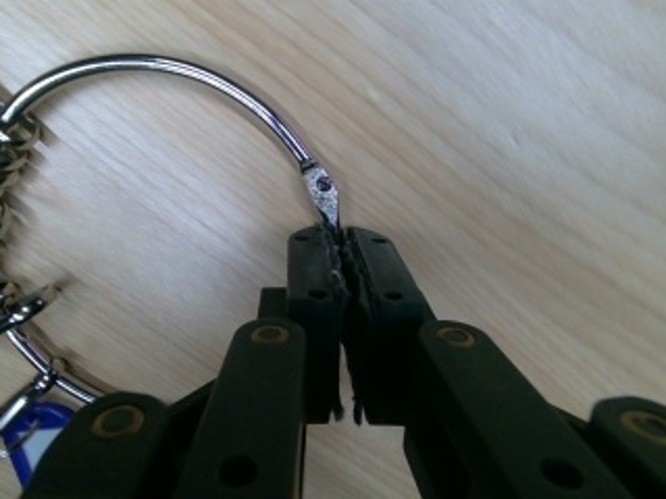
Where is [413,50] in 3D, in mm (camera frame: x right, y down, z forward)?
(17, -43, 98)

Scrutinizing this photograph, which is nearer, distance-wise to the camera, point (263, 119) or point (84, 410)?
point (84, 410)

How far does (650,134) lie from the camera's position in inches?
4.17

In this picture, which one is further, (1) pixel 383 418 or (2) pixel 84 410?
(1) pixel 383 418

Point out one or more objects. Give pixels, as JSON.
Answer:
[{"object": "key ring", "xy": [175, 65]}]

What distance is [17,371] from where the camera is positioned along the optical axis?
0.367 ft

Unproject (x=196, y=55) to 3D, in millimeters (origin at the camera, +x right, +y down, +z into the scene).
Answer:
(-29, -42, 95)

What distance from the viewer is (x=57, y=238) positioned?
105mm

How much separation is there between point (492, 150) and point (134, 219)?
3.33 inches

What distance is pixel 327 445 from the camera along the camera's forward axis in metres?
0.124

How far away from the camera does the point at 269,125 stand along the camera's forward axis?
9.9 cm

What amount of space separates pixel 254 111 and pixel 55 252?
2.37 inches

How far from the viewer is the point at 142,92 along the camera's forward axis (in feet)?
0.317

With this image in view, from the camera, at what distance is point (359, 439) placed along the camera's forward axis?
0.406ft

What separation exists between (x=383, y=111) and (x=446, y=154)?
0.017 metres

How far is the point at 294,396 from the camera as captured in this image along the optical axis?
57 mm

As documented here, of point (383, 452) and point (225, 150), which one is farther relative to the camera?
point (383, 452)
